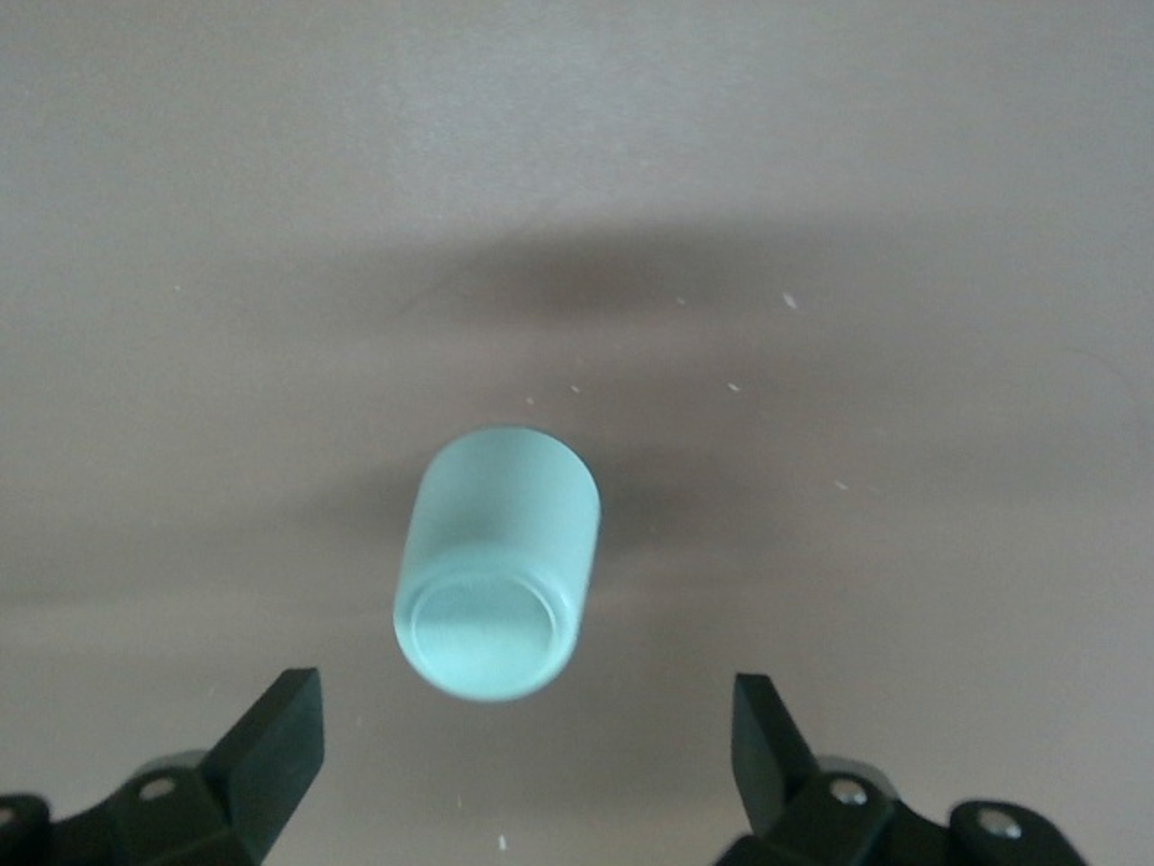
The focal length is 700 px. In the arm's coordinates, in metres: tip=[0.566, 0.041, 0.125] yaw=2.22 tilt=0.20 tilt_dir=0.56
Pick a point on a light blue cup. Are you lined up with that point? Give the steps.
Light blue cup: at (507, 513)
Going straight down, the gripper lands at: (545, 594)
Error right in the picture: about -0.013 m
Error up in the picture: about 0.015 m
Picture right, in the arm's axes = (cos(yaw), sin(yaw)) = (cos(2.22), sin(2.22)) = (-0.605, 0.797)
Picture up, in the arm's axes = (-sin(yaw), cos(yaw)) = (-0.797, -0.605)
Move = error right * picture right + error up * picture up = -0.013 * (-0.605, 0.797) + 0.015 * (-0.797, -0.605) = (-0.004, -0.019) m
Target = tip + move = (0.566, 0.041) + (-0.004, -0.019) = (0.562, 0.022) m
Length of the move = sqrt((-0.004)^2 + (-0.019)^2) = 0.019 m
Lined up (within 0.02 m)? 0.019 < 0.02, so yes
